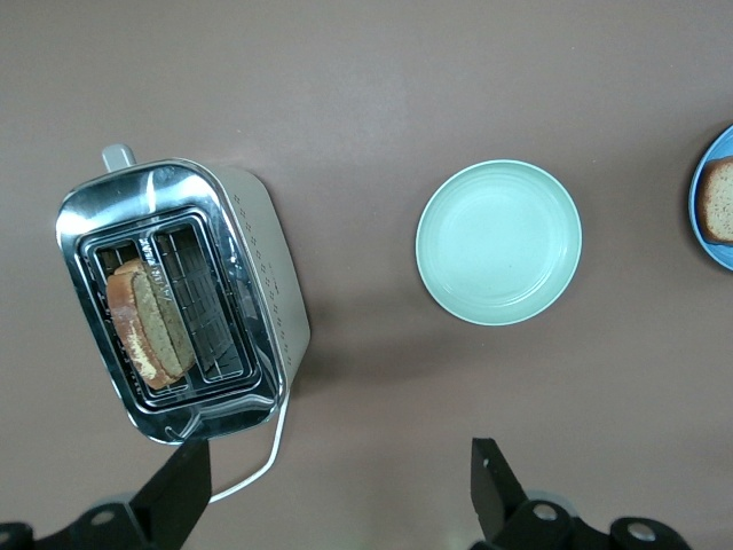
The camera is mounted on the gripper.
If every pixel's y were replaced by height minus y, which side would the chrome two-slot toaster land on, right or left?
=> Left
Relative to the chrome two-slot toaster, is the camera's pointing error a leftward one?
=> No
